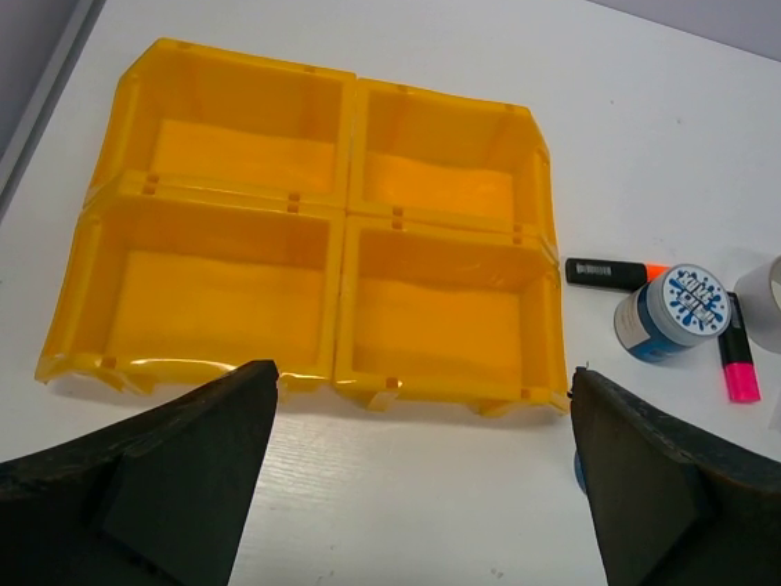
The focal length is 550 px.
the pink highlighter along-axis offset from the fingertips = 18.9 centimetres
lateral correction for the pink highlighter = right
